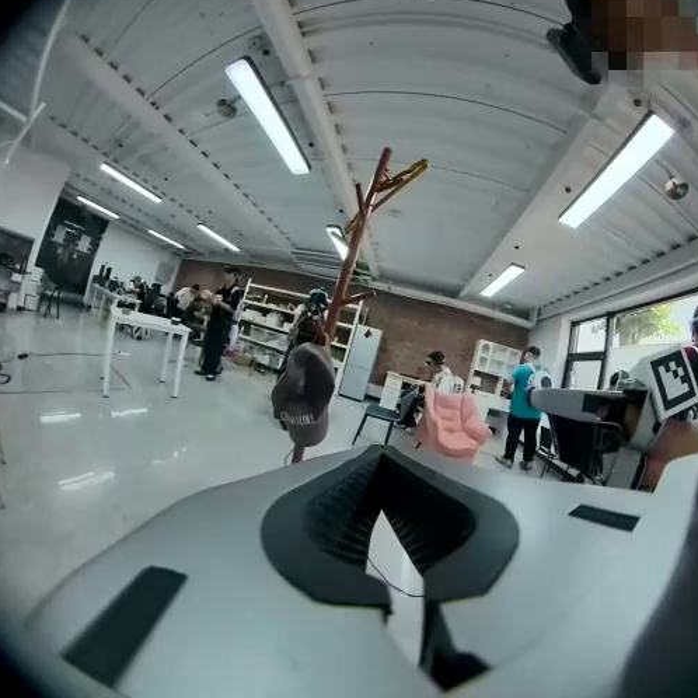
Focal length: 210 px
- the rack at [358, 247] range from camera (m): 0.568
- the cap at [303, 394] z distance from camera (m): 0.464
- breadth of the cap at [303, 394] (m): 0.129
